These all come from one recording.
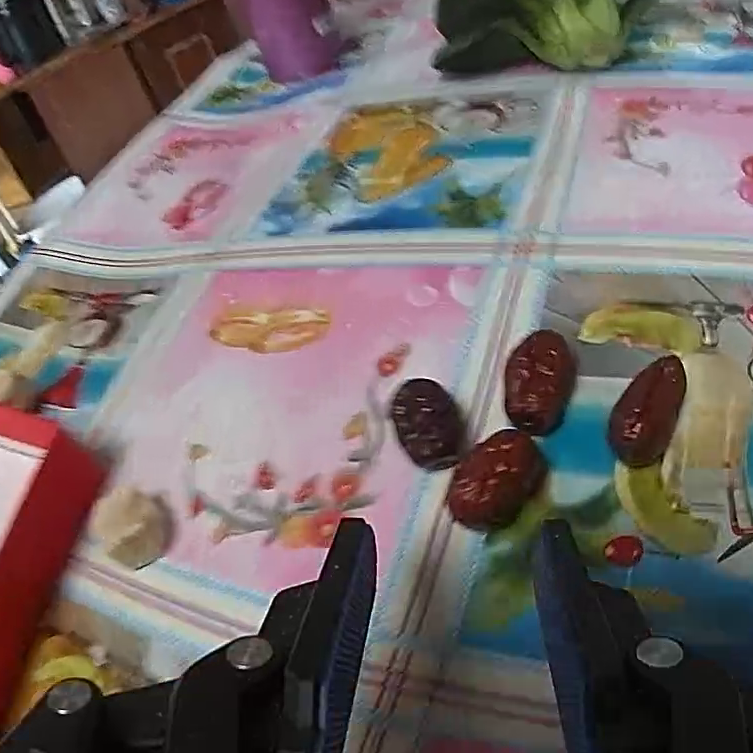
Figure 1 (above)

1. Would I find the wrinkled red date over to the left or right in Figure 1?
Right.
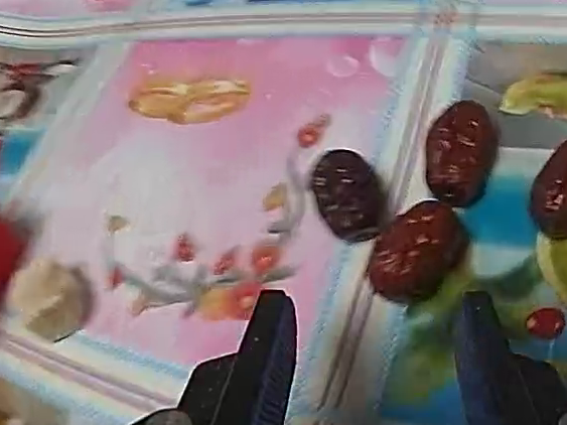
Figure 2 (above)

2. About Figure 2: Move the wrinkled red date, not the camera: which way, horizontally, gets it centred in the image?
Left.
